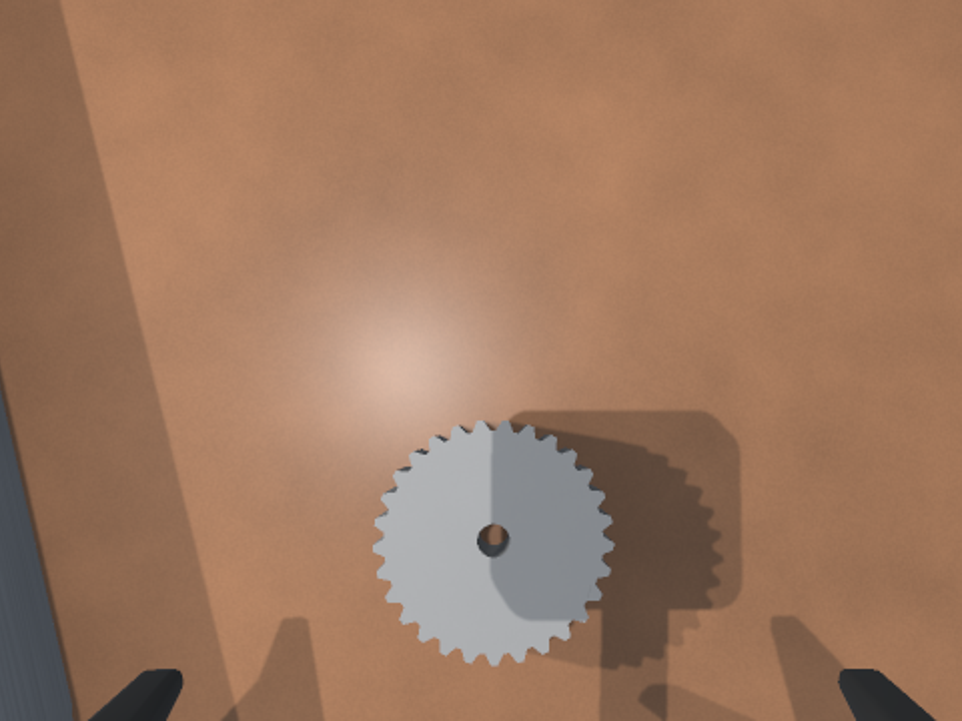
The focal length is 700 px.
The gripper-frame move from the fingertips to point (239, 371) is 6.6 cm left, 2.6 cm up and 7.1 cm forward.
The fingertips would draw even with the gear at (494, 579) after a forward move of 3.7 cm.
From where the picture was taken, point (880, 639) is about 16.7 cm away.
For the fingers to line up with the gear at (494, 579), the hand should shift 0.3 cm left.
